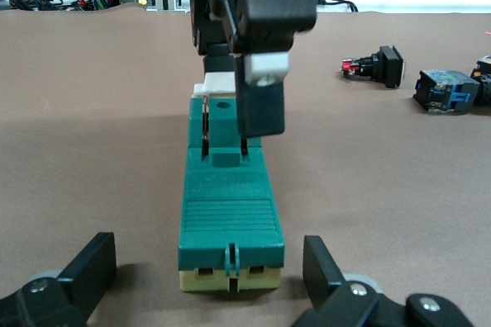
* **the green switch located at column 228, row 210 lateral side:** right
